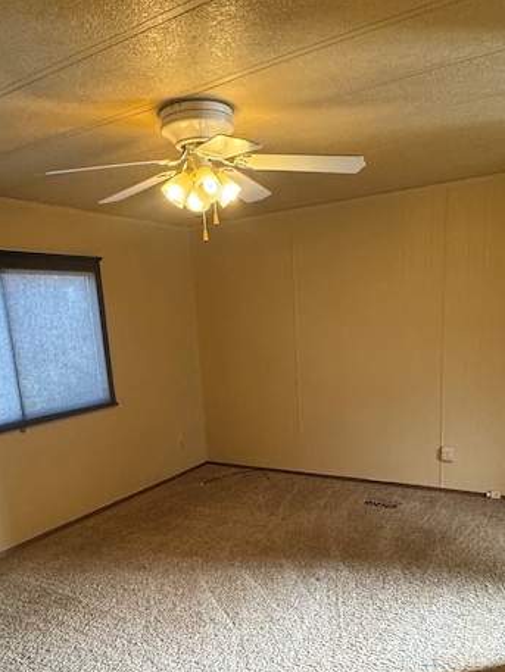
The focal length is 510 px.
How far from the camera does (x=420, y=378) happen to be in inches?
155

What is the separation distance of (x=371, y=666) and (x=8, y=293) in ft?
9.89

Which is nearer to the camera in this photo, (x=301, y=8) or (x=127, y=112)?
(x=301, y=8)

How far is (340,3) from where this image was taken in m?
1.58

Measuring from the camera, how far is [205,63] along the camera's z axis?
1889mm

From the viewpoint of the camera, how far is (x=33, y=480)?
3.41 m

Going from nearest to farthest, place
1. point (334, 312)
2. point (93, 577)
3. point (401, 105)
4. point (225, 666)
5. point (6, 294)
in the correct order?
point (225, 666) → point (401, 105) → point (93, 577) → point (6, 294) → point (334, 312)

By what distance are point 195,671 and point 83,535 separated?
174 cm

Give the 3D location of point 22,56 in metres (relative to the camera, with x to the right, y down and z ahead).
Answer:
(-0.70, -0.82, 1.78)

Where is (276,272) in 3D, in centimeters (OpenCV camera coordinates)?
(20, -48, 451)

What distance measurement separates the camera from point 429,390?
12.8ft

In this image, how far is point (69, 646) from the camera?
217 cm

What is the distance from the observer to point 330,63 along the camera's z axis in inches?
76.3

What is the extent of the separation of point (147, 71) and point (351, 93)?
78cm

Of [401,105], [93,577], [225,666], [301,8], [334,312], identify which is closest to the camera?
[301,8]

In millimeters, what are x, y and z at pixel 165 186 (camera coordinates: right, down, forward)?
(-374, -612, 2389)

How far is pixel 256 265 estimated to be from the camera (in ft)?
15.1

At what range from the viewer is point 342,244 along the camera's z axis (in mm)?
4225

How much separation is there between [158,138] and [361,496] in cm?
283

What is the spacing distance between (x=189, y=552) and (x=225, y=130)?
2.35 meters

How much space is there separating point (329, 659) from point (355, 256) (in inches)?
117

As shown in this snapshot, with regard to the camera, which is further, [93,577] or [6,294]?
[6,294]

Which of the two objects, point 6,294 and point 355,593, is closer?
point 355,593
